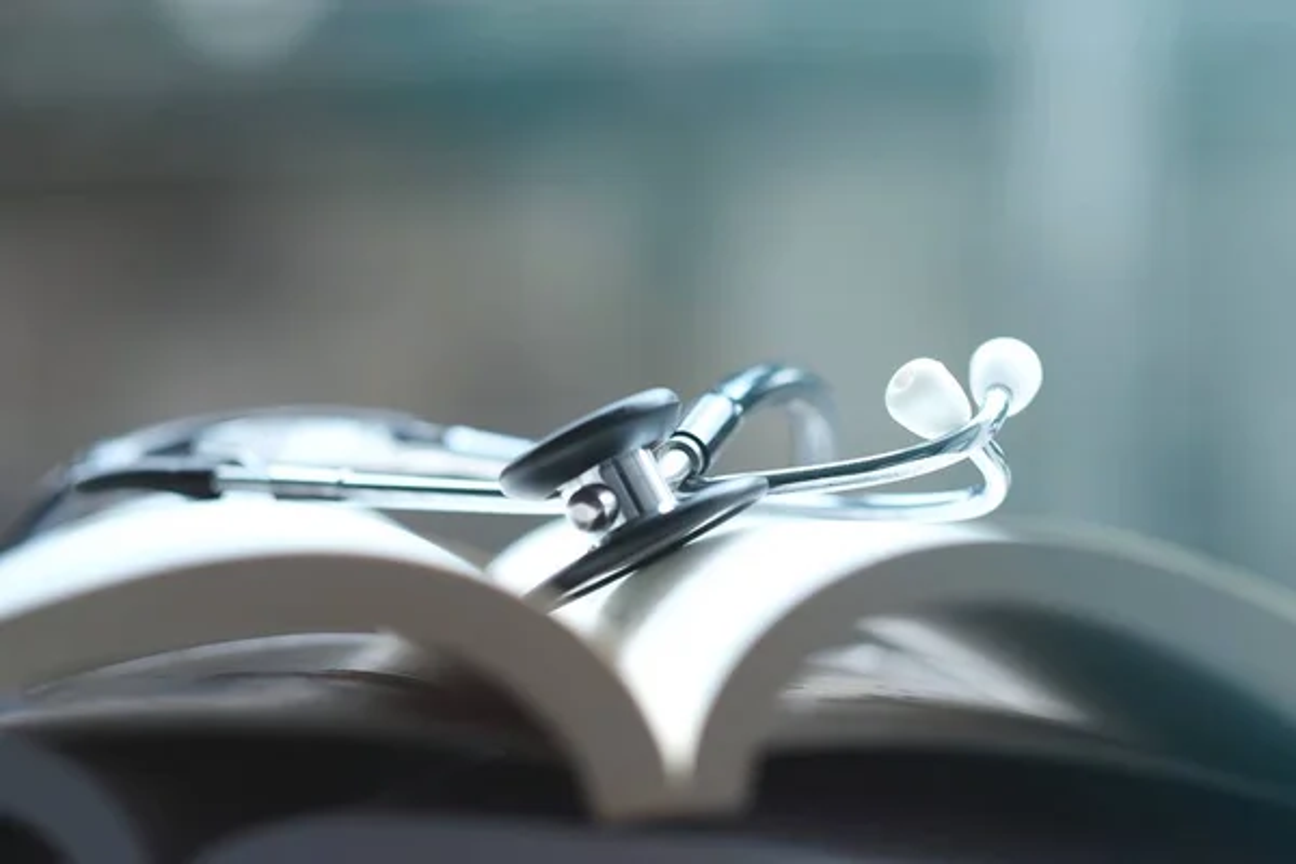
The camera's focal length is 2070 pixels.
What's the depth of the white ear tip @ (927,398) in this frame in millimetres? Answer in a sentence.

It's about 360mm away.

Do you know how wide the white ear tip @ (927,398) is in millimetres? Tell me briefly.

Something like 12mm.

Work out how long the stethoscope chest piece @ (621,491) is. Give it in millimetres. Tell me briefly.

42mm end to end.

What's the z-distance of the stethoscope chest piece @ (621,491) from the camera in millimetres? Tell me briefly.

342mm from the camera.

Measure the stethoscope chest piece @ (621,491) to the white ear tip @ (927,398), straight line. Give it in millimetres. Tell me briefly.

Roughly 58mm.

